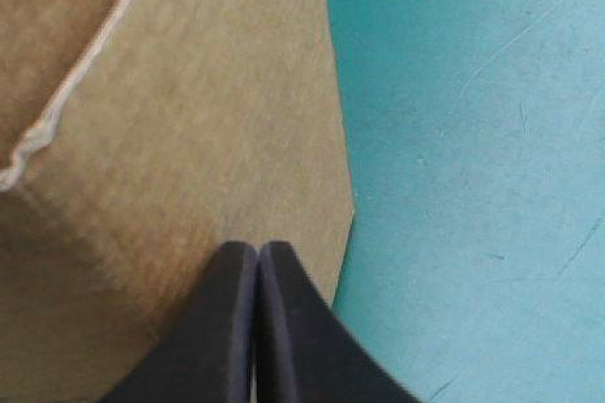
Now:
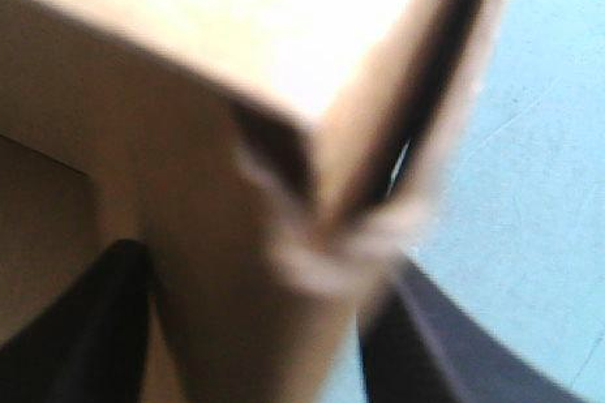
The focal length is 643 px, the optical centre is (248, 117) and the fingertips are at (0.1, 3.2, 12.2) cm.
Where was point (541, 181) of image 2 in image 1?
[550, 86]
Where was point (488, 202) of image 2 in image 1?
[493, 112]
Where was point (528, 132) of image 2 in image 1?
[540, 41]
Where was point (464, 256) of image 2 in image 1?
[466, 163]
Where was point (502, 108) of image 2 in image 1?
[514, 22]
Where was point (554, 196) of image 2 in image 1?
[562, 98]
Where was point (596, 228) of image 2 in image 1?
[602, 124]
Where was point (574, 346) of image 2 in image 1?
[571, 233]
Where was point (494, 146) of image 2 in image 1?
[504, 59]
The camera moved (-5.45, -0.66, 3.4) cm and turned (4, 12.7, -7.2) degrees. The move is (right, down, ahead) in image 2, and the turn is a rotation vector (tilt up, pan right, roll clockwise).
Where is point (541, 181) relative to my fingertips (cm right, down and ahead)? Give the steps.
Match in image 1: (550, 86)
Lens distortion: small
With the camera's turn undone = (550, 86) rotated by (-4, -12.7, 7.2) degrees = (389, 158)
Shift in x = 389 - 541 = -152 px
Pixels from centre = 389 - 248 = 141 px
Depth = (focal length * move right - pixels from centre * move ahead) / shift = (643 * (-5.45) - 141 * 3.4) / (-152) = (-3504.35 - 479.4) / (-152) = -3983.75 / (-152) = 26.2 cm
Right of the camera = (x - centre x) * depth / focal length = (541 - 248) * 26.2 / 643 = 11.9 cm
Down from the camera = (y - centre y) * depth / focal length = (181 - 117) * 26.2 / 643 = 2.6 cm
From the fingertips = (right, down, depth) - fingertips = (11.9, 2.6, 26.2) - (0.1, 3.2, 12.2) = (11.8, -0.6, 14.0) cm
Between the fingers? no
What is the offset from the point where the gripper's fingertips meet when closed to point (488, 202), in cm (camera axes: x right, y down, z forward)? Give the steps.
Match in image 1: (493, 112)
Lens distortion: small
With the camera's turn undone = (493, 112) rotated by (-4, -12.7, 7.2) degrees = (337, 177)
Shift in x = 337 - 488 = -151 px
Pixels from centre = 337 - 248 = 89 px
Depth = (focal length * move right - pixels from centre * move ahead) / shift = (643 * (-5.45) - 89 * 3.4) / (-151) = (-3504.35 - 302.6) / (-151) = -3806.95 / (-151) = 25.2 cm
Right of the camera = (x - centre x) * depth / focal length = (488 - 248) * 25.2 / 643 = 9.4 cm
Down from the camera = (y - centre y) * depth / focal length = (202 - 117) * 25.2 / 643 = 3.3 cm
From the fingertips = (right, down, depth) - fingertips = (9.4, 3.3, 25.2) - (0.1, 3.2, 12.2) = (9.3, 0.1, 13.0) cm
Between the fingers? no
